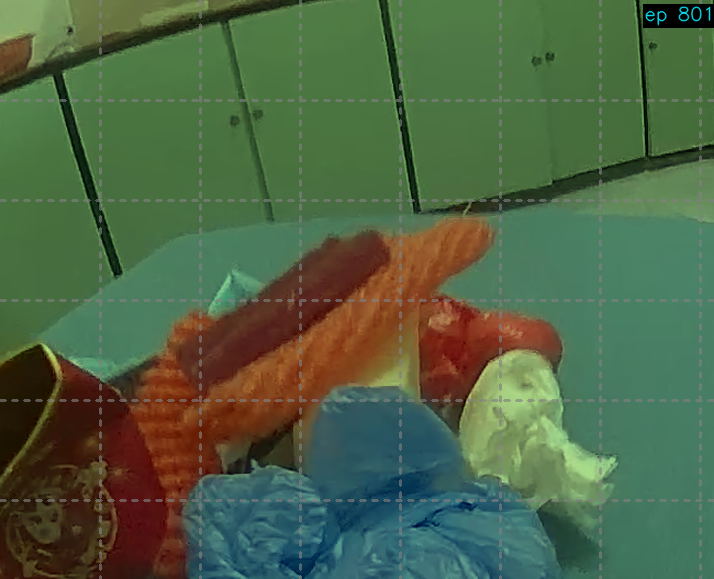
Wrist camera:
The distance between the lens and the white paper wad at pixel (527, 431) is 24.1 centimetres.
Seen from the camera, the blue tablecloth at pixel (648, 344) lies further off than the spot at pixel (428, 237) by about 7.4 centimetres.
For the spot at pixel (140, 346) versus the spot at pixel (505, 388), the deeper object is the spot at pixel (140, 346).
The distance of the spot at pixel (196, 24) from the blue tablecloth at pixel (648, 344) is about 157.1 centimetres.
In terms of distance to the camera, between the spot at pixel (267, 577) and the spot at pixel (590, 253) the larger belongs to the spot at pixel (590, 253).
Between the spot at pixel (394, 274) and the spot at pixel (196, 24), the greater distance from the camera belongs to the spot at pixel (196, 24).
